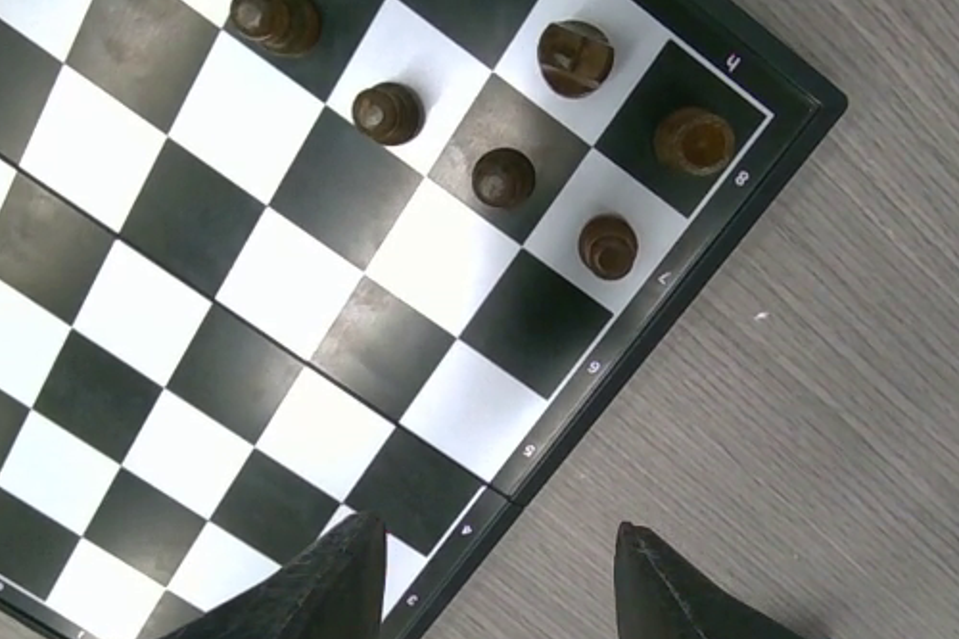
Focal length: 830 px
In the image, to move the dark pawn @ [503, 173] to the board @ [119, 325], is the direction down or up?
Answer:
down
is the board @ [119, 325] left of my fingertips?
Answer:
yep
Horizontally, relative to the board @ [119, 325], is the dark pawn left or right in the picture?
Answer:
right
